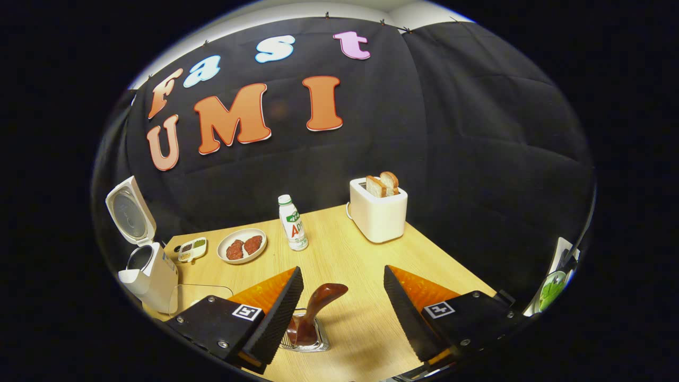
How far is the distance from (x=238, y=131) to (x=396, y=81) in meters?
0.826

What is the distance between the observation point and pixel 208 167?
60.7 cm

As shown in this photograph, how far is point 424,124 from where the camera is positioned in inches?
31.66

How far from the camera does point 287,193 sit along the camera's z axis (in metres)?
0.760

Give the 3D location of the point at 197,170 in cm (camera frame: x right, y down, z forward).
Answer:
(-69.5, -13.0, 59.1)

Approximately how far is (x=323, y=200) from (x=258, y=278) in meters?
0.515

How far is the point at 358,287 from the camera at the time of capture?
342mm

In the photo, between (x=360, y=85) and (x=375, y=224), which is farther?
(x=360, y=85)

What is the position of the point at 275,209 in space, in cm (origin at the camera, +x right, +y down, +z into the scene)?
(-32.0, 8.4, 77.1)

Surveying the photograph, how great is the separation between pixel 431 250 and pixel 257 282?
49.6 centimetres

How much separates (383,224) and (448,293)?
1.230 ft

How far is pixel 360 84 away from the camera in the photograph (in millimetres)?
652

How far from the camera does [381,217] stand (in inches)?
17.45

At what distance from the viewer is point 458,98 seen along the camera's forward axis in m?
0.555

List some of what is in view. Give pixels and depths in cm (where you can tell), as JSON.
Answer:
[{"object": "table", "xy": [360, 265], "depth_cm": 41.4}, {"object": "wire chopstick holder", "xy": [322, 345]}, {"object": "small divided dish", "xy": [191, 249]}, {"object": "bottle", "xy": [292, 223], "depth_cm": 46.5}, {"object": "plate", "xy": [242, 245], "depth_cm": 52.5}, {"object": "rice cooker", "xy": [146, 265]}]

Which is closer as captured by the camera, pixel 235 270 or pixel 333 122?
pixel 235 270

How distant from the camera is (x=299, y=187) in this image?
0.765 m

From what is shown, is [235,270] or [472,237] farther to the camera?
[472,237]
